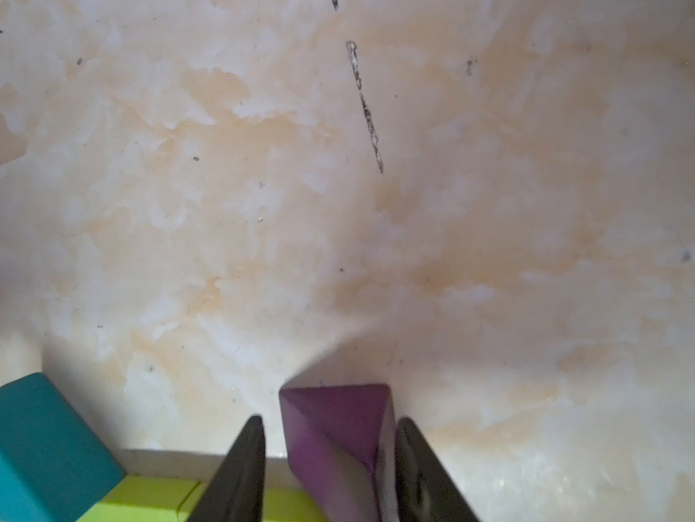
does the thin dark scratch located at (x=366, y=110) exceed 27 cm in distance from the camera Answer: Nope
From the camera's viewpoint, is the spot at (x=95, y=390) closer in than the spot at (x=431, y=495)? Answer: Nope
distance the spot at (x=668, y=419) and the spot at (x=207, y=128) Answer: 17.2 cm
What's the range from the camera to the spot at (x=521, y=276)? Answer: 11.8 cm
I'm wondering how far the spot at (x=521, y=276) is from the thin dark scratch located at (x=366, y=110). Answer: 7.0 cm
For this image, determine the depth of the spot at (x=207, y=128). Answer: 12.9 cm
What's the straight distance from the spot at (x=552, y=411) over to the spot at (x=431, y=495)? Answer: 6.5 cm
